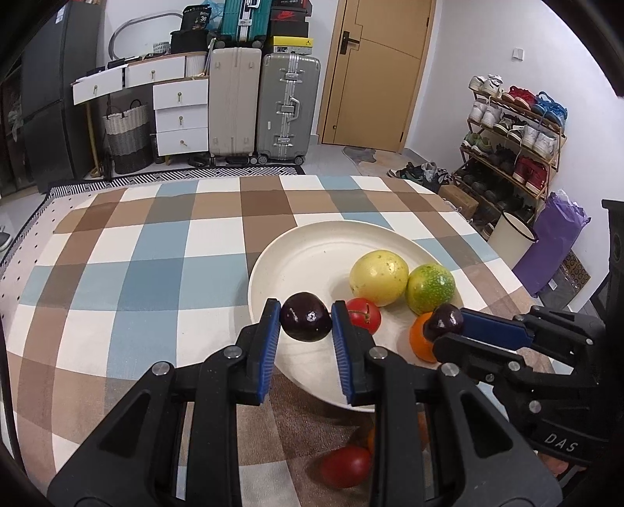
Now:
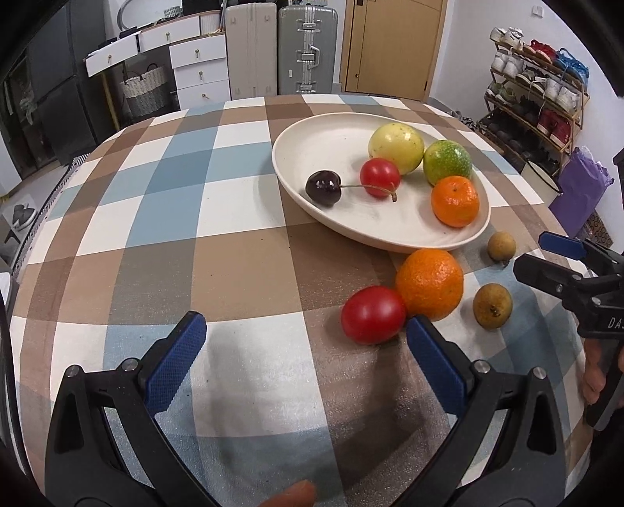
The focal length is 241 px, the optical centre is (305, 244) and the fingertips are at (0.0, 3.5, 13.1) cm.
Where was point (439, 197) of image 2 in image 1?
[418, 337]
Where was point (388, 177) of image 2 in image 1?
[369, 321]
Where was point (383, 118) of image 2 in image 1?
[365, 224]
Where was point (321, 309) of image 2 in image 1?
[302, 457]
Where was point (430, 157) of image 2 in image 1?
[414, 290]
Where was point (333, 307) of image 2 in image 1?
[313, 455]
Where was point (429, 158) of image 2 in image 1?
[414, 291]
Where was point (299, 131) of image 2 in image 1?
[278, 249]
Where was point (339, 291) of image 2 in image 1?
[318, 440]
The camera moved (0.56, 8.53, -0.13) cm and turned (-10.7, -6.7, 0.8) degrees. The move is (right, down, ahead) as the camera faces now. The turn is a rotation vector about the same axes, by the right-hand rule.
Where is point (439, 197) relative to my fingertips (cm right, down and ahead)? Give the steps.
Same point in image 1: (418, 337)
Lens distortion: too large to triangulate
Depth ≈ 18.2 cm
Right of the camera ≈ 11.6 cm
Down from the camera ≈ -4.1 cm
Offset = (right, down, depth) - fingertips = (11.6, -4.1, 18.2) - (0.0, 3.5, 13.1) = (11.6, -7.6, 5.1) cm
Between the fingers? no
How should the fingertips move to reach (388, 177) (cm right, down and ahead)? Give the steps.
Same point in image 1: (369, 321)
Lens distortion: too large to triangulate
Depth ≈ 18.8 cm
Right of the camera ≈ 7.0 cm
Down from the camera ≈ -5.6 cm
Offset = (right, down, depth) - fingertips = (7.0, -5.6, 18.8) - (0.0, 3.5, 13.1) = (7.0, -9.1, 5.7) cm
Between the fingers? no
